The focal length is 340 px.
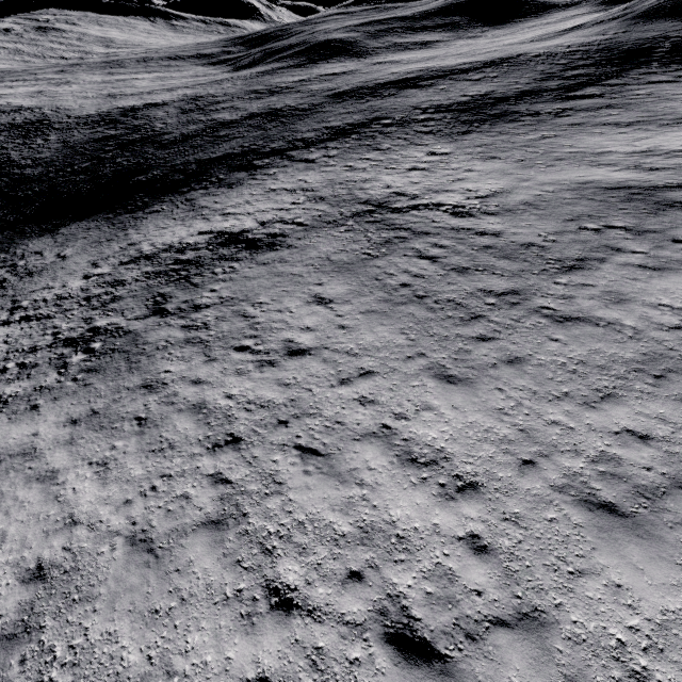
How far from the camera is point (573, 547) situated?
5.88m

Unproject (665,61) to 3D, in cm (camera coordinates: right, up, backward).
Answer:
(2904, 2503, -3052)

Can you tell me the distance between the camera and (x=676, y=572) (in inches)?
212

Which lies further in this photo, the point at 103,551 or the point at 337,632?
the point at 103,551

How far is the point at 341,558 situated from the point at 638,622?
15.1 feet

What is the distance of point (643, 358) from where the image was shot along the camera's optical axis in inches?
338

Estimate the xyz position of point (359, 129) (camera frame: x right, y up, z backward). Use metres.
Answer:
(1.84, 20.82, -33.56)

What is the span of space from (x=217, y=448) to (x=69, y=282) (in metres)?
21.8

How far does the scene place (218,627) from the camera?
5965mm

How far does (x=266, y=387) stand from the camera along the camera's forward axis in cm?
1056

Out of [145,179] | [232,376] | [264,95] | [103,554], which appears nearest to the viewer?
[103,554]

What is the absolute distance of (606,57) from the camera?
3431 cm

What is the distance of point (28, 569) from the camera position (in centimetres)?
759

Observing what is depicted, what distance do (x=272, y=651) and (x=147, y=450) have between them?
20.5 ft

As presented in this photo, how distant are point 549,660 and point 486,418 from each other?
14.0 feet

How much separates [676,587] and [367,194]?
836 inches

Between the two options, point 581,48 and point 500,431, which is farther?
point 581,48

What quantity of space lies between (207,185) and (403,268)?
25.5 metres

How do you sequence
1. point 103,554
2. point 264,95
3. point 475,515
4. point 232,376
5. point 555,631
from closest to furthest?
point 555,631 → point 475,515 → point 103,554 → point 232,376 → point 264,95

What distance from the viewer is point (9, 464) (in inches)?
414

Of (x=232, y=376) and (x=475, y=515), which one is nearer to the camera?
(x=475, y=515)

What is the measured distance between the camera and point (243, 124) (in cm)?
4375

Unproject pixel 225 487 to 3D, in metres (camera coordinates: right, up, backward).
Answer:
(-2.76, -3.50, -8.14)
